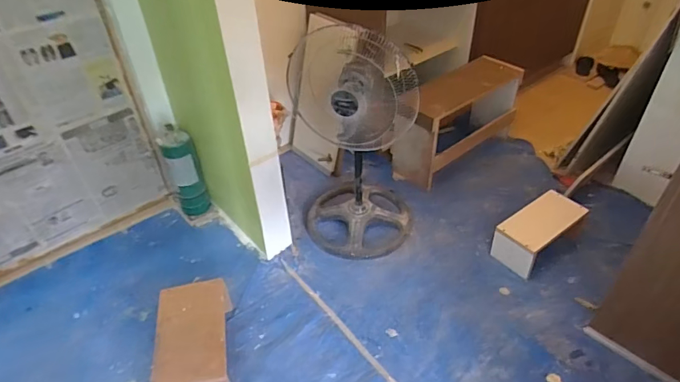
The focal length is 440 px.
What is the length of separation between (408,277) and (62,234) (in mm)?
1501

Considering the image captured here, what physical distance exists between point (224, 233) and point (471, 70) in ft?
5.008

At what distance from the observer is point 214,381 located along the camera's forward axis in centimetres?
138.9

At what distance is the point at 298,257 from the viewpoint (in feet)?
6.235

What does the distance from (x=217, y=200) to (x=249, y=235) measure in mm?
250

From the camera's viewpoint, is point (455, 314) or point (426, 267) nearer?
point (455, 314)

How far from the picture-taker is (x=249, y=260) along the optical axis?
189.4 centimetres

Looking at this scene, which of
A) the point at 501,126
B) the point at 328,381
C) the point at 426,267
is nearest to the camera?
the point at 328,381

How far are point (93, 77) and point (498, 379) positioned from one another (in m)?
1.851

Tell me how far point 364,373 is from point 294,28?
5.473 ft

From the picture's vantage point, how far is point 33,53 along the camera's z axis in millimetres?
1582

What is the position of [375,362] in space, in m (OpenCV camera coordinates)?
(0.120, 0.581, 1.500)

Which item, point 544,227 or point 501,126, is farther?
point 501,126

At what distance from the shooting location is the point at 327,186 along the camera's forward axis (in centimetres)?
226.7

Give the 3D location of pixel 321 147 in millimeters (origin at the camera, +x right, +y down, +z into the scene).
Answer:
(-96, -223, 2303)

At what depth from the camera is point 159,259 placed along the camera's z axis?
1.898 meters

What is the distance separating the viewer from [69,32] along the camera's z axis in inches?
64.35

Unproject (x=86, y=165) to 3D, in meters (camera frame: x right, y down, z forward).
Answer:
(-1.066, -0.109, 1.870)

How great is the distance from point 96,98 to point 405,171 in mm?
1410

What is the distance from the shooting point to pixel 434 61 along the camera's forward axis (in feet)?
7.864

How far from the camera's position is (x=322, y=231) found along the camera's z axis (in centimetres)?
198.9

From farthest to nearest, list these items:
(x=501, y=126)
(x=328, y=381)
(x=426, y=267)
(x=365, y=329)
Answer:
(x=501, y=126), (x=426, y=267), (x=365, y=329), (x=328, y=381)

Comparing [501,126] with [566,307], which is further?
[501,126]
